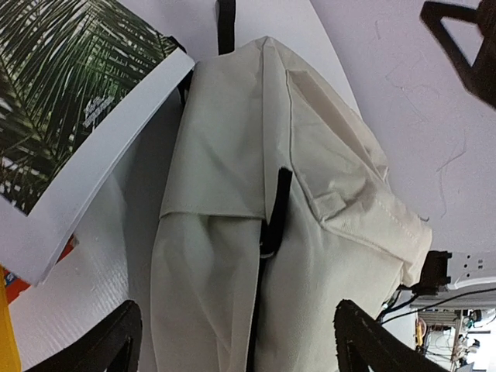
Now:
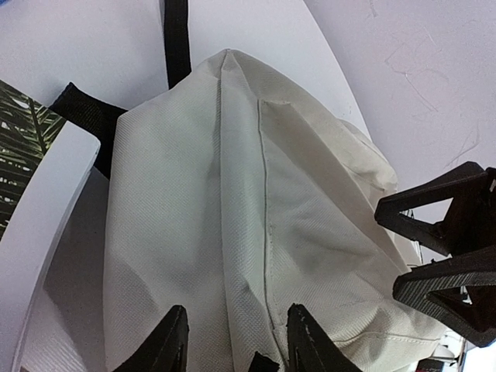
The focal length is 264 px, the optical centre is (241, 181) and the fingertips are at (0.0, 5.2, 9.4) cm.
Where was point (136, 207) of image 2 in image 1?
[207, 104]
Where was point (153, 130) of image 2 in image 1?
[221, 70]
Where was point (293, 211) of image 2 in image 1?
[309, 126]
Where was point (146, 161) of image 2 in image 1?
[216, 84]
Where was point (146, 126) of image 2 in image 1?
[216, 67]
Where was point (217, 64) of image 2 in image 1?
[260, 43]
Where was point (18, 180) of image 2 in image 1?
[149, 64]
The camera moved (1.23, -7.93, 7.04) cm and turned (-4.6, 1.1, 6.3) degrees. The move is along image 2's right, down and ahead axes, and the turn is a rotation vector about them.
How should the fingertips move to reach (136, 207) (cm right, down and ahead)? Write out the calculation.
Same point in image 1: (207, 104)
Lens distortion: small
With the camera's turn undone = (207, 104) rotated by (4.6, -1.1, -6.3) degrees = (191, 85)
Shift in y = 85 − 207 = -122 px
Pixels from centre = 85 − 181 = -96 px
Depth = (focal length × move down − pixels from centre × move ahead) / shift = (264 × (-7.93) − (-96) × 7.04) / (-122) = (-2093.52 − (-675.84)) / (-122) = -1417.68 / (-122) = 11.6 cm
Right of the camera ≈ -4.9 cm
Down from the camera ≈ 1.2 cm
Offset = (right, down, depth) − fingertips = (-4.9, 1.2, 11.6) − (0.0, 5.2, 9.4) = (-4.9, -4.0, 2.2) cm
If I closed now, would that point be between the fingertips? no
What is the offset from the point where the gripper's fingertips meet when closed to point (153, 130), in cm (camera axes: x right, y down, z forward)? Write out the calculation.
Same point in image 1: (221, 70)
Lens distortion: too large to triangulate
Depth by eye ≈ 12.6 cm
Right of the camera ≈ -4.4 cm
Down from the camera ≈ -2.5 cm
Offset = (right, down, depth) − fingertips = (-4.4, -2.5, 12.6) − (0.0, 5.2, 9.4) = (-4.4, -7.7, 3.2) cm
If I closed now, would that point be between the fingertips? no
